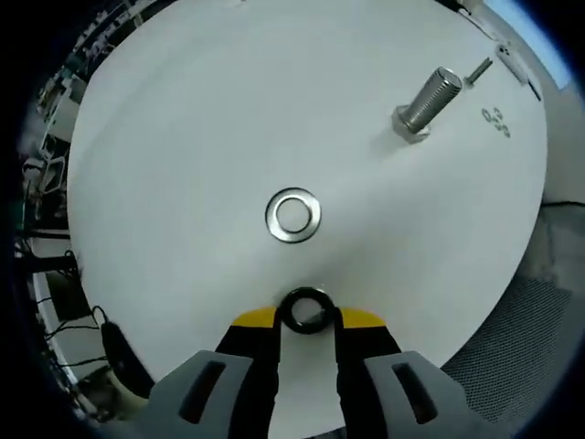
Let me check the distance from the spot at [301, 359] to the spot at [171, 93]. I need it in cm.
28.8
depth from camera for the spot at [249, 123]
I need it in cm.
13.4
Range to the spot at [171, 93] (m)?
0.139
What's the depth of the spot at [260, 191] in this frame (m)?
0.130
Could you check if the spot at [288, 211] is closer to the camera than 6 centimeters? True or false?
false
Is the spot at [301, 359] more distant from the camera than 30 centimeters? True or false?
false
